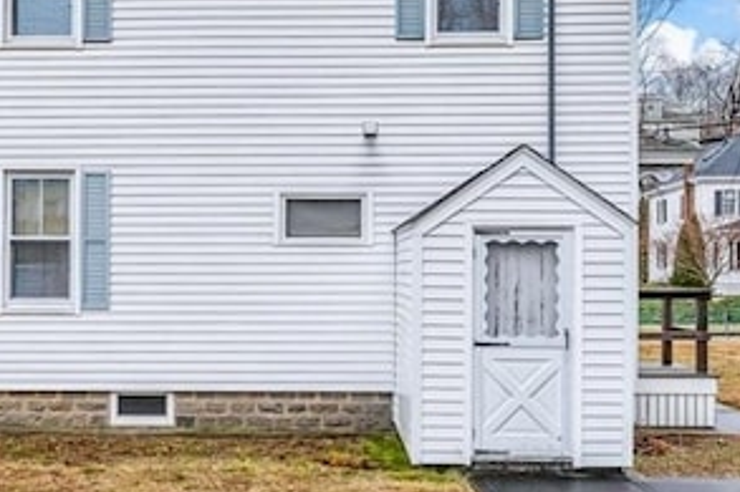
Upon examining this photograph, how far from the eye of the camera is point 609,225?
24.7 feet

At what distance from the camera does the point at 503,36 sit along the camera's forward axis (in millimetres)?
8823

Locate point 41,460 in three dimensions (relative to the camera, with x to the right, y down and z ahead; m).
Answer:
(-3.02, 1.97, 7.63)

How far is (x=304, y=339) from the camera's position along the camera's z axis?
28.9 ft

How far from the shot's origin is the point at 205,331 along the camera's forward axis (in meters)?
8.79

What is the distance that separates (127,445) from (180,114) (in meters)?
3.41

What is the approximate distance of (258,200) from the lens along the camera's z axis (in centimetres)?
878

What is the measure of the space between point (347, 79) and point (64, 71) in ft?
9.73

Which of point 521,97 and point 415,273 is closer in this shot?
point 415,273

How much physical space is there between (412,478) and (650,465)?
7.31ft

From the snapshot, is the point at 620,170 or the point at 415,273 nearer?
the point at 415,273

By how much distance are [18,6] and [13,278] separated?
9.44 ft

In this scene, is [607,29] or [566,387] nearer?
[566,387]

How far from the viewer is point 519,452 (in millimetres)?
7484

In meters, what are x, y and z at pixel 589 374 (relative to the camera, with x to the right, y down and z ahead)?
(1.88, 1.11, 7.47)

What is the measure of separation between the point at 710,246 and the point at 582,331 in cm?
2541

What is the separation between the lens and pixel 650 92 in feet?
134

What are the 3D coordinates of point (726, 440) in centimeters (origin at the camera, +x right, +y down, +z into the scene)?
(364, 200, 898)

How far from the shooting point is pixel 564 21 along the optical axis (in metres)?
8.85

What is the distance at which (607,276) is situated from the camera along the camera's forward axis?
748 cm

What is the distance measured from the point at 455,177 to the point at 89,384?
438 cm
